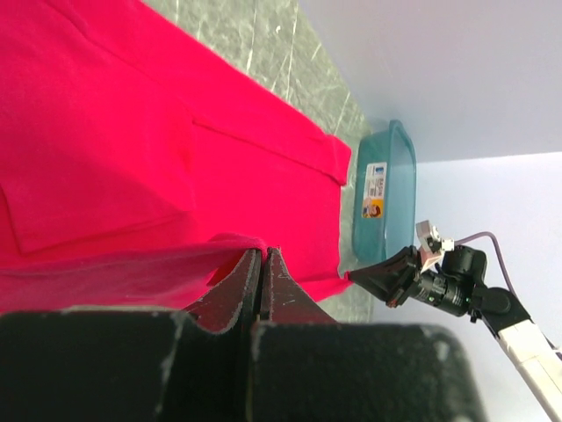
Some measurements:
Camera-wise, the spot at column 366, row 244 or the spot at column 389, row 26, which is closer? The spot at column 389, row 26.
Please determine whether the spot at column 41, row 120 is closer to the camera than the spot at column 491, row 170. Yes.
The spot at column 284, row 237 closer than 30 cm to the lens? No.
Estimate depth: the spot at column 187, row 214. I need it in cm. 37.5 cm.
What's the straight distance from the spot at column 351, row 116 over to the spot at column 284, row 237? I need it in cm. 38.6 cm.
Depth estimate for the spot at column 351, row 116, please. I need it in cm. 77.7 cm.
